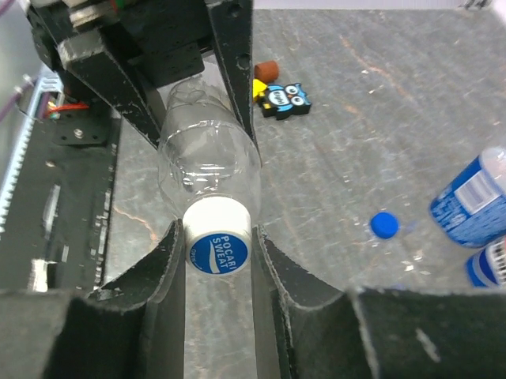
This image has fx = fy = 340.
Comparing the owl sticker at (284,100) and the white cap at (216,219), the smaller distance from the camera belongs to the white cap.
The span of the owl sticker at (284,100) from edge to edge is 0.069 metres.
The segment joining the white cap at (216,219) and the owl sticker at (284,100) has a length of 0.379 metres.
